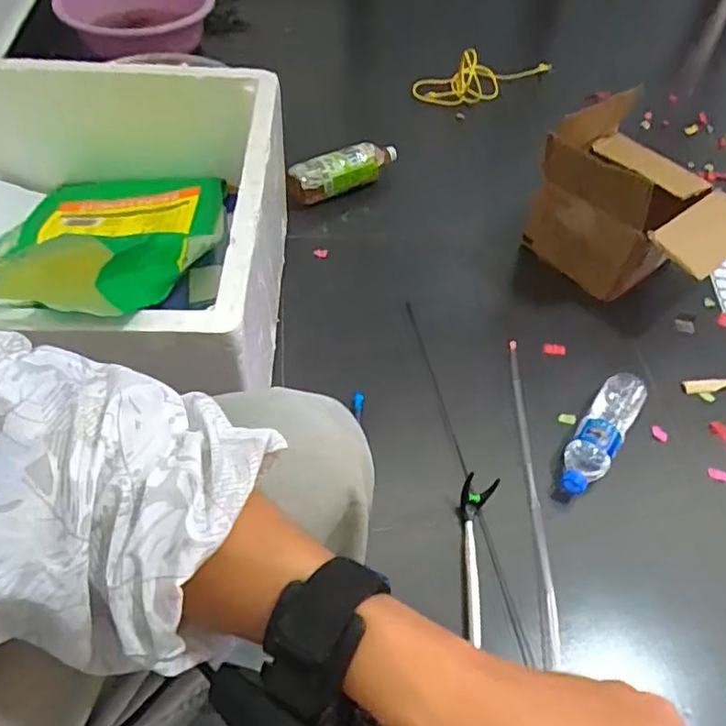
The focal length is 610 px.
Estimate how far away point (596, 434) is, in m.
0.841
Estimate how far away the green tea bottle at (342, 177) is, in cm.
124.6
